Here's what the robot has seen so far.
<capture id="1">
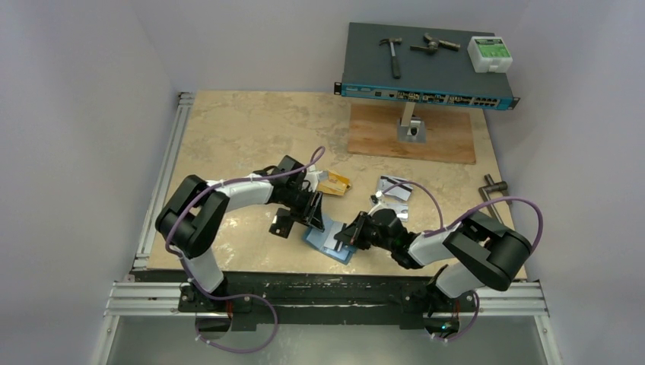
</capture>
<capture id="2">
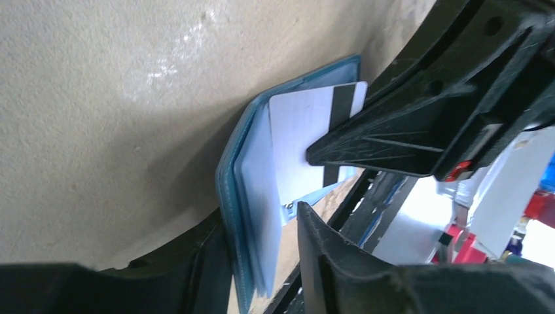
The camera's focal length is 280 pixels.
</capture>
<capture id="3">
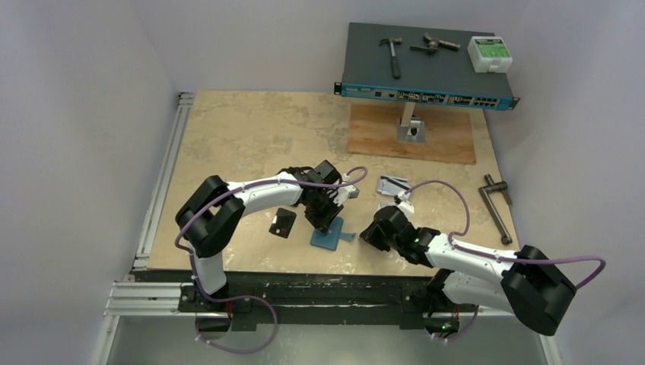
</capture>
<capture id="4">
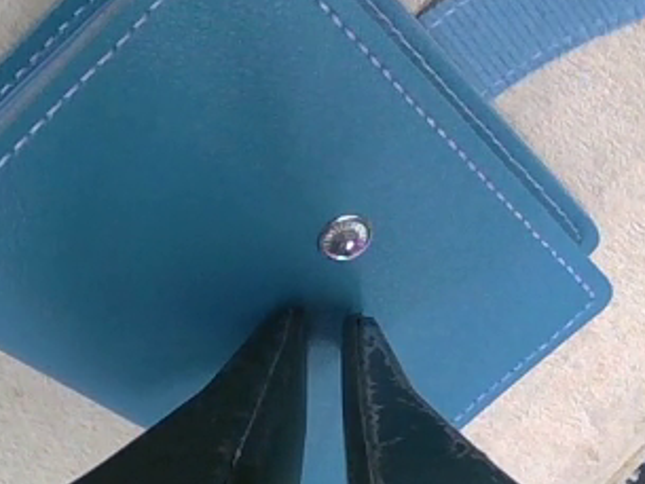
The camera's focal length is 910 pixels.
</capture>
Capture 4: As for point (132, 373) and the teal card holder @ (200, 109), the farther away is point (132, 373).
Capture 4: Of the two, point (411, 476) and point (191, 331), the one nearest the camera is point (411, 476).
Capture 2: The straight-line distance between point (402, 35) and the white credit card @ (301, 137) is 6 in.
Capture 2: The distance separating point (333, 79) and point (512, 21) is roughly 4 in.
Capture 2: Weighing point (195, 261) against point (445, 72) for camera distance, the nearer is point (195, 261).
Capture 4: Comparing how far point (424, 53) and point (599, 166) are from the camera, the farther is point (599, 166).
